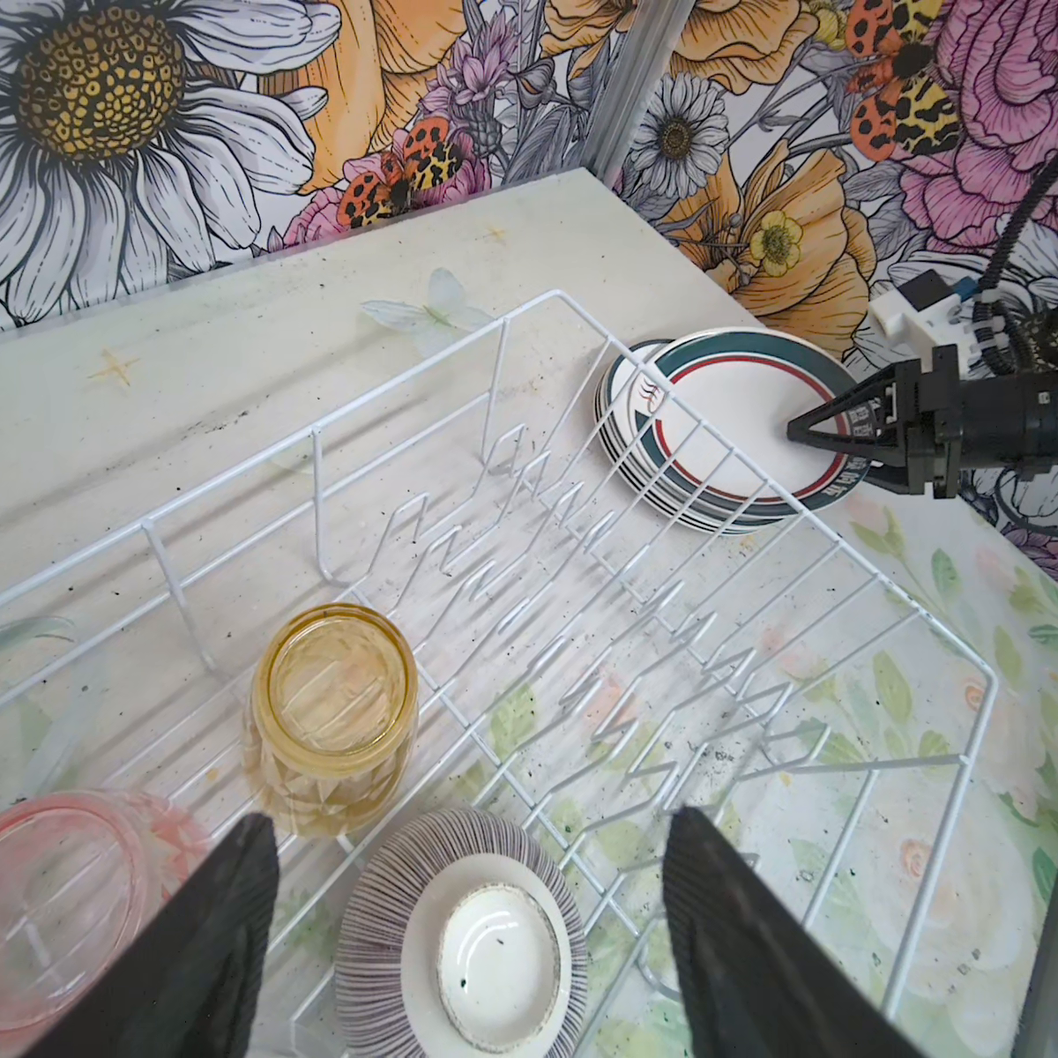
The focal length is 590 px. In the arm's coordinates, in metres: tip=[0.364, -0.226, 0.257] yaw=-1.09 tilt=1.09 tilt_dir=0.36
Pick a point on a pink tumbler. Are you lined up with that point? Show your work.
Pink tumbler: pixel (33, 915)
Where the gripper would land, going straight down: (364, 915)
Gap right in the image ≈ -0.102 m
Gap up in the image ≈ -0.002 m
Image right, in the arm's axes = (cos(yaw), sin(yaw)) = (cos(-1.09), sin(-1.09)) = (0.462, -0.887)
Image up, in the arm's axes = (-sin(yaw), cos(yaw)) = (0.887, 0.462)
Move = gap right · image right + gap up · image up = -0.102 · (0.462, -0.887) + (-0.002) · (0.887, 0.462) = (-0.049, 0.090) m
Target = tip + move = (0.364, -0.226) + (-0.049, 0.090) = (0.315, -0.136) m
Distance to move = √((-0.049)² + 0.090²) = 0.102 m
Lined up (within 0.02 m)? 0.102 ≥ 0.02, so no
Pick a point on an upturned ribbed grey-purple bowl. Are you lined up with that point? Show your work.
Upturned ribbed grey-purple bowl: pixel (465, 935)
Where the gripper would land, going straight down: (364, 915)
Gap right in the image ≈ 0.036 m
Gap up in the image ≈ -0.007 m
Image right, in the arm's axes = (cos(yaw), sin(yaw)) = (cos(-1.09), sin(-1.09)) = (0.462, -0.887)
Image up, in the arm's axes = (-sin(yaw), cos(yaw)) = (0.887, 0.462)
Move = gap right · image right + gap up · image up = 0.036 · (0.462, -0.887) + (-0.007) · (0.887, 0.462) = (0.010, -0.035) m
Target = tip + move = (0.364, -0.226) + (0.010, -0.035) = (0.374, -0.261) m
Distance to move = √(0.010² + (-0.035)²) = 0.036 m
Lined up (within 0.02 m)? 0.036 ≥ 0.02, so no
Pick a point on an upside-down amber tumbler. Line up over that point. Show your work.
Upside-down amber tumbler: pixel (331, 715)
Where the gripper would land, going straight down: (364, 915)
Gap right in the image ≈ -0.023 m
Gap up in the image ≈ 0.057 m
Image right, in the arm's axes = (cos(yaw), sin(yaw)) = (cos(-1.09), sin(-1.09)) = (0.462, -0.887)
Image up, in the arm's axes = (-sin(yaw), cos(yaw)) = (0.887, 0.462)
Move = gap right · image right + gap up · image up = -0.023 · (0.462, -0.887) + 0.057 · (0.887, 0.462) = (0.040, 0.047) m
Target = tip + move = (0.364, -0.226) + (0.040, 0.047) = (0.404, -0.179) m
Distance to move = √(0.040² + 0.047²) = 0.062 m
Lined up already (within 0.02 m)? 0.062 ≥ 0.02, so no
